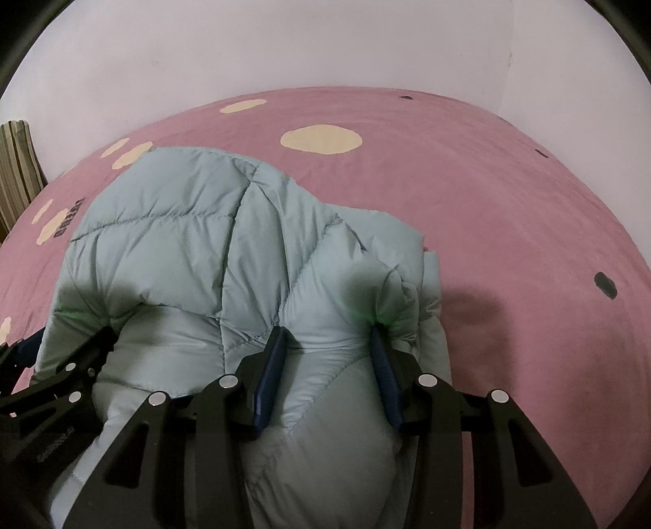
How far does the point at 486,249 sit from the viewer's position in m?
0.161

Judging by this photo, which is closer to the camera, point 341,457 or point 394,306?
point 341,457

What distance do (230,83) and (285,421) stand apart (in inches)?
27.93

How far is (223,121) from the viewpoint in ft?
1.183

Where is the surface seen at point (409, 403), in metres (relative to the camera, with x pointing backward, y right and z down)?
(-0.069, 0.026, 0.041)

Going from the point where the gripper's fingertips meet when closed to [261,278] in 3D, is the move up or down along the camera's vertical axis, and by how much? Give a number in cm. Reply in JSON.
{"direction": "up", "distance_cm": 3.4}

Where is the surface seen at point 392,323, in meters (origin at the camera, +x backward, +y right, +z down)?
(-0.105, 0.028, 0.022)

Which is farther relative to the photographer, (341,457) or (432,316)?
(432,316)

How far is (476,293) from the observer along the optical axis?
0.453 feet

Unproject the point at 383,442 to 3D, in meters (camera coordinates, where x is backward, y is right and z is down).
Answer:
(-0.067, 0.018, 0.055)

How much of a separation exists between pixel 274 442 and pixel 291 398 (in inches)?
0.73

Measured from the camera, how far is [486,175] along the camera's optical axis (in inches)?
9.11

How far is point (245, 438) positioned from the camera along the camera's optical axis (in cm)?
6.3

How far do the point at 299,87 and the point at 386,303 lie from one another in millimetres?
633

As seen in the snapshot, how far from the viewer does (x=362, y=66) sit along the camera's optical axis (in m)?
0.460

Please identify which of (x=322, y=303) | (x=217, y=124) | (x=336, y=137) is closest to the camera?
(x=322, y=303)

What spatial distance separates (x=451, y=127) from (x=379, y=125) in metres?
0.136

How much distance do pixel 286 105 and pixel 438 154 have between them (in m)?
0.304

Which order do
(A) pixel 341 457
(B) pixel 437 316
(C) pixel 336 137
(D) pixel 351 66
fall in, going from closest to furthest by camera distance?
(A) pixel 341 457 → (B) pixel 437 316 → (C) pixel 336 137 → (D) pixel 351 66

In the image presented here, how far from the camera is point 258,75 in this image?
46.7 centimetres

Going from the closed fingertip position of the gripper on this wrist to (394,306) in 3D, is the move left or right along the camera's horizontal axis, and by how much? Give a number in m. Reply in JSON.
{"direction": "right", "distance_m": 0.027}

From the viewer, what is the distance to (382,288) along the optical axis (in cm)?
10.1

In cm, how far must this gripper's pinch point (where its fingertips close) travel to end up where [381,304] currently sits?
4.3

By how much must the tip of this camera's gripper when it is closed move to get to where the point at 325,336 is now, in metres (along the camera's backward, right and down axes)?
(0.028, -0.002, -0.011)

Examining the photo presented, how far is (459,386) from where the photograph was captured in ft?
0.342

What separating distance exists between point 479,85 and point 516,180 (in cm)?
51.4

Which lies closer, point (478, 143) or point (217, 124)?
point (478, 143)
